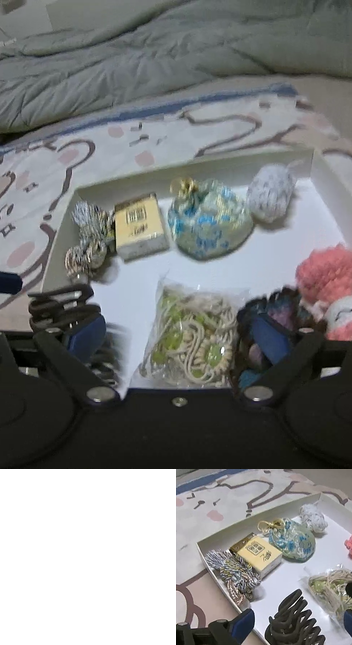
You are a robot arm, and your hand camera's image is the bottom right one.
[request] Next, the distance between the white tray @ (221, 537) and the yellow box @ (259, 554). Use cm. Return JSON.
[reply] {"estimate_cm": 7.2}
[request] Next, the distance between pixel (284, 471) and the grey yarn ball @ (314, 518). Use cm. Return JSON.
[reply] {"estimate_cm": 30.2}
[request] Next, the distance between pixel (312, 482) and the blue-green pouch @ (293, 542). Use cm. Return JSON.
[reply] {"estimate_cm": 33.7}
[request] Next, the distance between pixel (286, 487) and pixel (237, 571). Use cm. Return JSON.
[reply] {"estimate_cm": 33.6}
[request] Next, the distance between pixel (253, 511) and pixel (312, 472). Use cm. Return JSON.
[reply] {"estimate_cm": 37.7}
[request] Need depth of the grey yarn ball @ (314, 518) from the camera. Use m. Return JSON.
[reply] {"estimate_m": 0.339}
